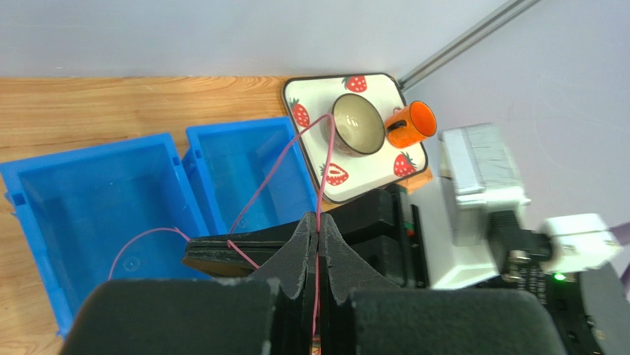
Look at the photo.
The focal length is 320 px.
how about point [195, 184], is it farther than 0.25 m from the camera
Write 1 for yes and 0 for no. 1
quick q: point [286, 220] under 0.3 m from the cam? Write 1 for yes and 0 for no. 0
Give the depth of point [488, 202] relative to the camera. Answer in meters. around 0.116 m
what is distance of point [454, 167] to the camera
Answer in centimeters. around 12.5 cm
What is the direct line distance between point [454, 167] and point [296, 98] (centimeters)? around 54.3 cm
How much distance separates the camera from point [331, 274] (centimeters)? around 7.8 cm
